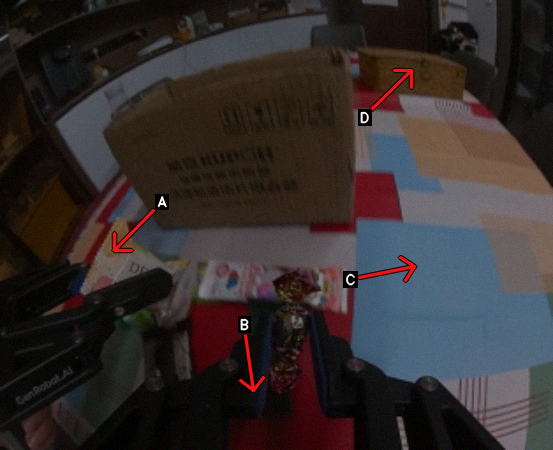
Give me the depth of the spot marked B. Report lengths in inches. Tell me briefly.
Around 2.4 in.

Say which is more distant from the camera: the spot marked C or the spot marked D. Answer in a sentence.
The more distant is the spot marked D.

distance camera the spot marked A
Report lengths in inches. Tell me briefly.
Around 4.7 in.

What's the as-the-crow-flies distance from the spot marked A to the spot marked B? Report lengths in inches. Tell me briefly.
4.4 in or so.

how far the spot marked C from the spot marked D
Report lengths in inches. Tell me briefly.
Best guess: 19.0 in.

